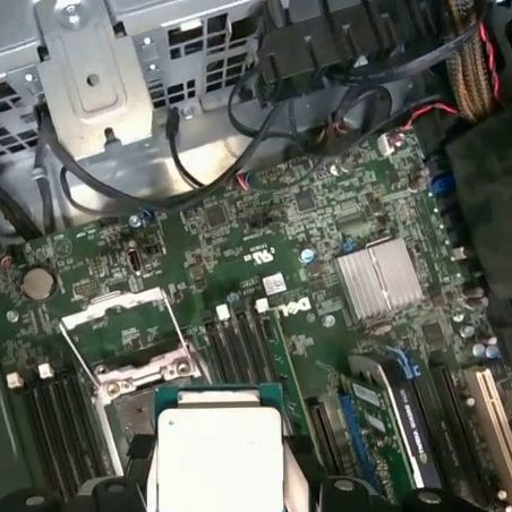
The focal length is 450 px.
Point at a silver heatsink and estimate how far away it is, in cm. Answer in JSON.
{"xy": [378, 281], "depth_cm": 27.8}
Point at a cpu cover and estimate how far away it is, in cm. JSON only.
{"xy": [146, 367], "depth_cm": 28.0}
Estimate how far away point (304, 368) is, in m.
0.285
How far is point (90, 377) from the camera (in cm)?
28.7
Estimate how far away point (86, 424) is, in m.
0.283
